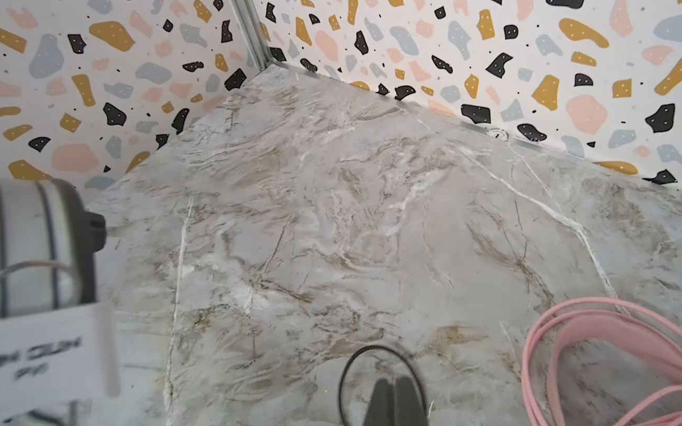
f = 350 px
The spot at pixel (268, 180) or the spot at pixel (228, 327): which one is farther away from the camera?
The spot at pixel (268, 180).
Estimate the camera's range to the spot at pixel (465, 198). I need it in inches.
Roughly 19.4 in.
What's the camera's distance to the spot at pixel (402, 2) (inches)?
Roughly 21.6 in.
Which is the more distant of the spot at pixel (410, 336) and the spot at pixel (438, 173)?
The spot at pixel (438, 173).
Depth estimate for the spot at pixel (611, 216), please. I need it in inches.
Roughly 16.8 in.
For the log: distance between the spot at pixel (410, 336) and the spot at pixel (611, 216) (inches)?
Roughly 12.3 in.
